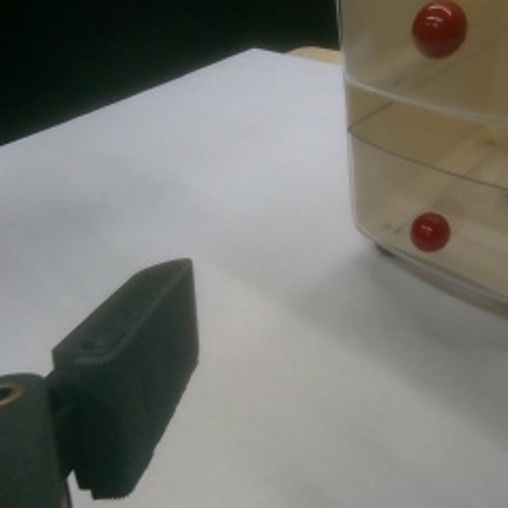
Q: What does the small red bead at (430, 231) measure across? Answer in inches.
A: To fit around the small red bead at (430, 231), the fingers should spread 0.6 inches.
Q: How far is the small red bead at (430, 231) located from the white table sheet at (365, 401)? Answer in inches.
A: distance from the small red bead at (430, 231) to the white table sheet at (365, 401) is roughly 3.1 inches
